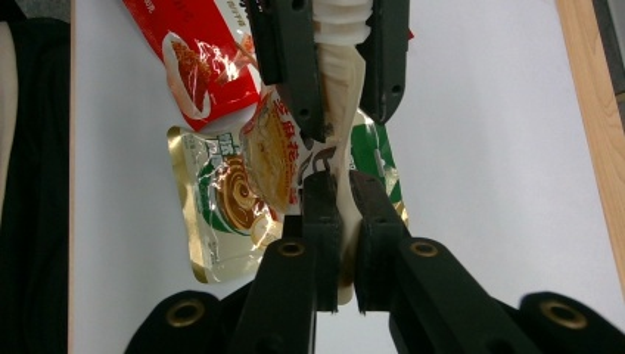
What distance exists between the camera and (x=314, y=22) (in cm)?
7.7

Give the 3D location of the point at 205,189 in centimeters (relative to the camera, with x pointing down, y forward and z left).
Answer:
(1.0, 24.9, 8.2)

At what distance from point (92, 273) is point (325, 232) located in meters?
0.23

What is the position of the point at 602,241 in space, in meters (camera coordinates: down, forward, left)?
(0.067, 0.330, -0.301)

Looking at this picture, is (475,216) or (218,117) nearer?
(218,117)

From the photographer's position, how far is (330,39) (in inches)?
3.07

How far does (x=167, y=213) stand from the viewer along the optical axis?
24.7cm

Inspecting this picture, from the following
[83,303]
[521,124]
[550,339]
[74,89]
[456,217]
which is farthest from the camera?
[521,124]

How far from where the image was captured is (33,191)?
28.5 centimetres

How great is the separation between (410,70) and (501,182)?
144 millimetres

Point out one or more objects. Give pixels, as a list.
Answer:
- pouch (295, 158)

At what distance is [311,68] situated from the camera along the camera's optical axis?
0.08 metres

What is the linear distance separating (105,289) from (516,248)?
35.7cm

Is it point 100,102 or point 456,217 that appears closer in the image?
point 100,102

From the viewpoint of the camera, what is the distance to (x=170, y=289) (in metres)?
0.24

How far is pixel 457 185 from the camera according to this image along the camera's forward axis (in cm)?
30.6

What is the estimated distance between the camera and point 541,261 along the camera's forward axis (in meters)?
0.31

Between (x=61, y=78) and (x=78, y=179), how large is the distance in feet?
0.46
